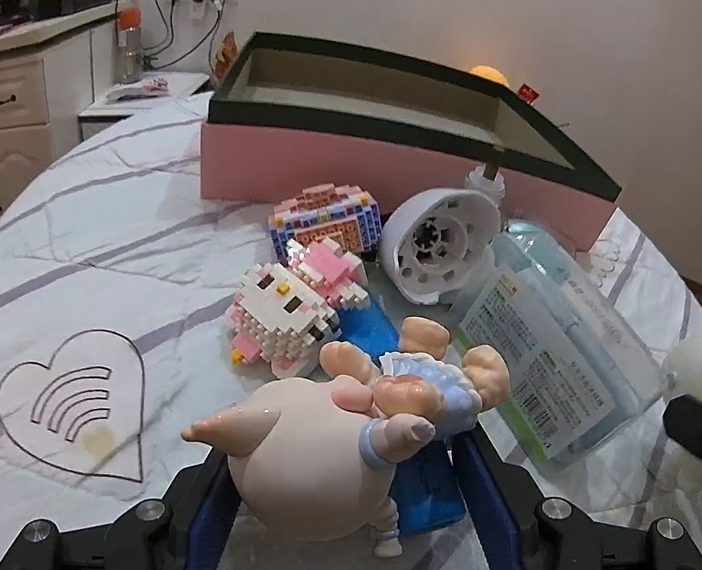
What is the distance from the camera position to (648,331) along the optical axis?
226 mm

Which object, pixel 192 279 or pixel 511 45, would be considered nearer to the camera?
pixel 192 279

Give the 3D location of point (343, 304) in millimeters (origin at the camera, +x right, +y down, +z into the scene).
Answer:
(-3, 7, 151)

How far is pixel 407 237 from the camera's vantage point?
0.175 metres

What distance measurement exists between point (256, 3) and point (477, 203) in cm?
128.5

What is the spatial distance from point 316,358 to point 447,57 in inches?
54.15

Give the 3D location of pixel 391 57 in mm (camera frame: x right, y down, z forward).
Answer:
(42, -241, 383)

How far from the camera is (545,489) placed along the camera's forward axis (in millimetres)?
133

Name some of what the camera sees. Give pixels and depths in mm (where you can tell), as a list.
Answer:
- brick cat (285,310): 140 mm
- brick building (329,217): 175 mm
- blue pack (372,331): 151 mm
- clear plastic package (559,351)
- striped quilt (92,283): 157 mm

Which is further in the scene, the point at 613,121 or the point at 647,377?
the point at 613,121

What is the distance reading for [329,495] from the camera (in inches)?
3.07

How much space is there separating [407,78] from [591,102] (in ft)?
4.363

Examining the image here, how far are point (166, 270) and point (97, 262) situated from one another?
3.6 centimetres

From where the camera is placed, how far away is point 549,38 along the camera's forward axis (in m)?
1.129

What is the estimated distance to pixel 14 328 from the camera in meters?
0.129

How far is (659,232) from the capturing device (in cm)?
168.3

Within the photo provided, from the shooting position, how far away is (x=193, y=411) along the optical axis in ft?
0.419

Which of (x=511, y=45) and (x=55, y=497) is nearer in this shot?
(x=55, y=497)
